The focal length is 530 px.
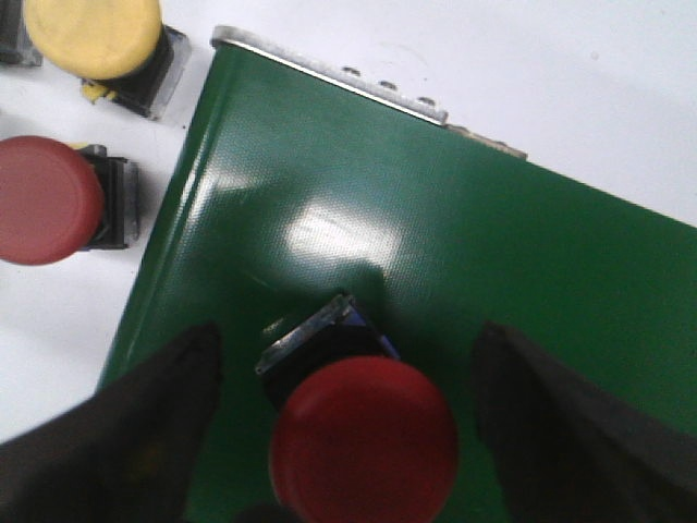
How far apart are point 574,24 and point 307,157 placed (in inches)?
6.62

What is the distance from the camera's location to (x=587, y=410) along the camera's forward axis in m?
0.08

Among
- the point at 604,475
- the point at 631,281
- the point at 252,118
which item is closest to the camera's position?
the point at 604,475

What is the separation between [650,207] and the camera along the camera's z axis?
0.884 feet

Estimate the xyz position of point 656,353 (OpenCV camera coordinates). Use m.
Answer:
(0.112, 0.042, 0.196)

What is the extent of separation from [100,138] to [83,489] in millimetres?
187

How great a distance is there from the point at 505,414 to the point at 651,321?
4.60 inches

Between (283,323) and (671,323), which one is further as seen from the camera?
(671,323)

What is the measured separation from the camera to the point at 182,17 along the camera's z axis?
0.751 feet

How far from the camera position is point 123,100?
0.20 metres

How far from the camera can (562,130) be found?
260 mm

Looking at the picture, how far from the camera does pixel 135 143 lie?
228 mm

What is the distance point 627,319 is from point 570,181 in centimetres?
5.5

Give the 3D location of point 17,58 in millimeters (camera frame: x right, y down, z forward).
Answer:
(-125, -68, 204)

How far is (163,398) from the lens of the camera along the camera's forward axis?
0.298ft

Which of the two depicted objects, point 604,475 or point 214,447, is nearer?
point 604,475

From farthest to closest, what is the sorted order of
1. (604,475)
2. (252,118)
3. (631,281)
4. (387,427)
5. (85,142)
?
(85,142) > (631,281) > (252,118) > (387,427) > (604,475)

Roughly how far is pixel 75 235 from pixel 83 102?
0.09 metres

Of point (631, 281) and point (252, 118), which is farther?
point (631, 281)

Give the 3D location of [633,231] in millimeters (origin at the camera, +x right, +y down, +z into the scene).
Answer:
(101, -2, 192)

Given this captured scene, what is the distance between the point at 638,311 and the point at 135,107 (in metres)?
0.20

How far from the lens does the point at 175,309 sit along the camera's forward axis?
0.556 ft

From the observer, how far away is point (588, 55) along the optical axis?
26.2 cm
